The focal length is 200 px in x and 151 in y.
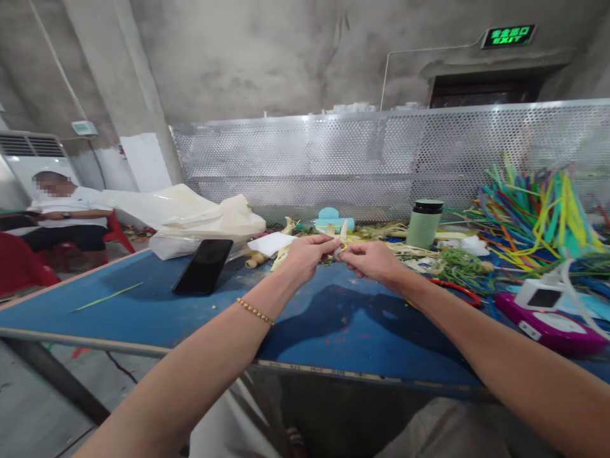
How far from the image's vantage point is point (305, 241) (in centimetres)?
33.8

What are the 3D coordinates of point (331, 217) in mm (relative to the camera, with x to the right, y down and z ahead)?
(103, -56, 752)

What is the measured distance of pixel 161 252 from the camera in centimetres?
53.5

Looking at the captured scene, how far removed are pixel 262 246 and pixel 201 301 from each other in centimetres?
21.9

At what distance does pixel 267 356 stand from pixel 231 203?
33.9 centimetres

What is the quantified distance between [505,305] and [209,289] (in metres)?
0.507

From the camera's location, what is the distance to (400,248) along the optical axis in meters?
0.556

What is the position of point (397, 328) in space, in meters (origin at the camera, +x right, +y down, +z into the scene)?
(0.134, 0.191, 0.284)

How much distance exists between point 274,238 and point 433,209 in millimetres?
436

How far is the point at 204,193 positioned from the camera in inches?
32.23

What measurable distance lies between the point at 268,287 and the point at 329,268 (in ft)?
0.768

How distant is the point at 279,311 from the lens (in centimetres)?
26.8

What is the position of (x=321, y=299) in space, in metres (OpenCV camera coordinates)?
(0.030, 0.167, 0.354)

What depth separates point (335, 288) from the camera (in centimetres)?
38.9

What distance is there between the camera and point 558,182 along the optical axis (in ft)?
1.906

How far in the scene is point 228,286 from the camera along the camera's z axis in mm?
399

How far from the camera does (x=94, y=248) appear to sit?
6.569 ft
